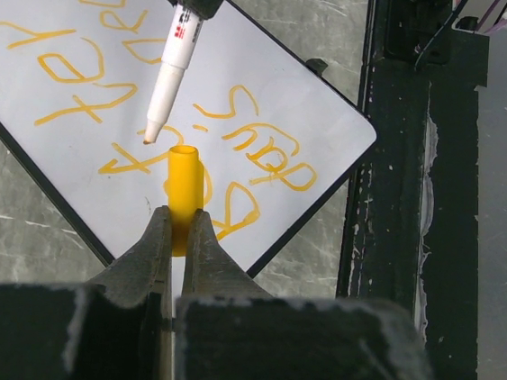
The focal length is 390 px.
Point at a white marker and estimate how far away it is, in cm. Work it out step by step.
Position in the image: (186, 22)
Opposite edges: (152, 143), (190, 11)
Apparent span = √((190 - 152)² + (143 - 11)²) = 137 px
Physical span ≈ 4.7 cm
Depth = focal length × physical span / apparent span = 390 × 4.7 / 137 = 13.4 cm
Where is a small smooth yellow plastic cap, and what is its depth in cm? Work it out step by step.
Position in the image: (184, 166)
Opposite edges: (168, 200), (203, 200)
Apparent span = 203 - 168 = 35 px
Physical span ≈ 1.2 cm
Depth = focal length × physical span / apparent span = 390 × 1.2 / 35 = 13.4 cm
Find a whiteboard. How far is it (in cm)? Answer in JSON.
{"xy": [40, 27], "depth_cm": 29.2}
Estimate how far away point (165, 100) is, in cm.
13.7
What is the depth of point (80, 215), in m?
0.212
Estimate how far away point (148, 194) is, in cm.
23.6
